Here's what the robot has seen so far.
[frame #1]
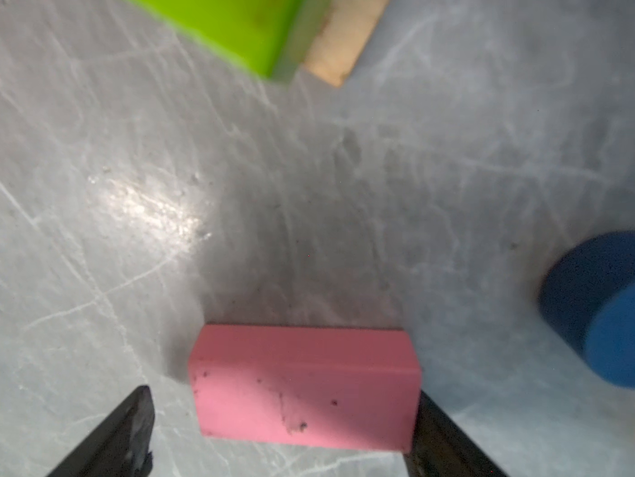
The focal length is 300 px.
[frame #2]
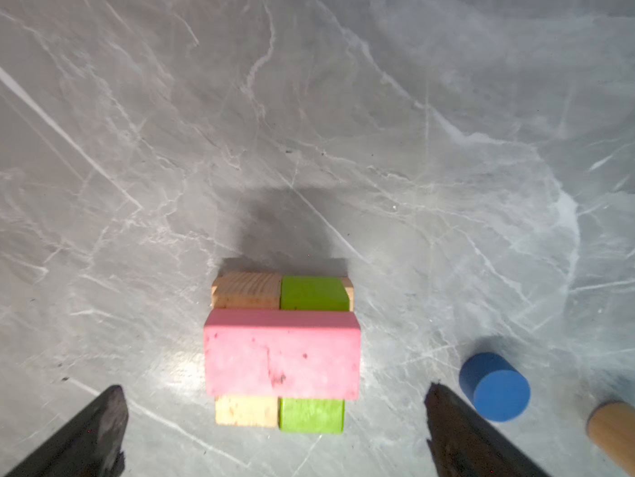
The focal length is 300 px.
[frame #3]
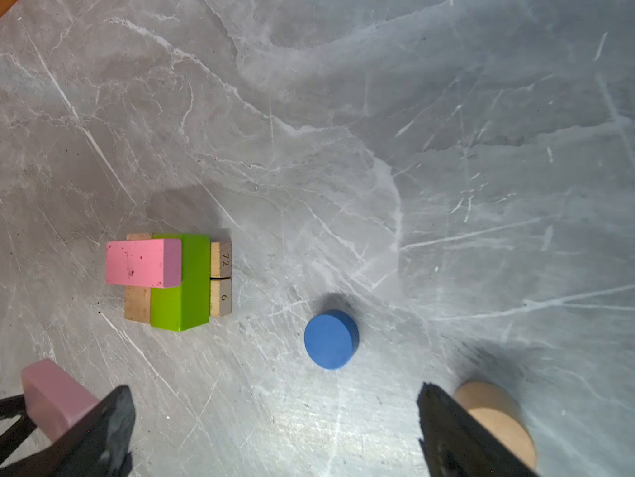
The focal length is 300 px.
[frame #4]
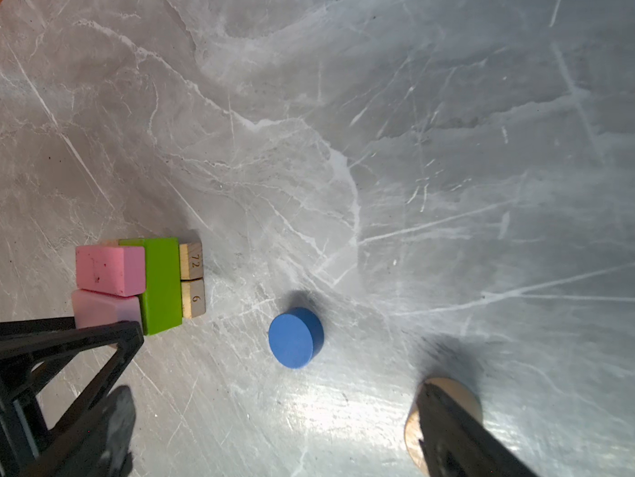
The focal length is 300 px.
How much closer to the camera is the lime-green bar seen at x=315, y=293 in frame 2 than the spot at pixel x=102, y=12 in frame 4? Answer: 5.1 in
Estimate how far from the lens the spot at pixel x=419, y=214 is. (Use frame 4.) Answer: 6.3 in
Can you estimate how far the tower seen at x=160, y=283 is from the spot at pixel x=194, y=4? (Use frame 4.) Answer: 7.8 in
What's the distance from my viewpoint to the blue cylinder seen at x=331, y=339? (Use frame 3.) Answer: 7.2 in
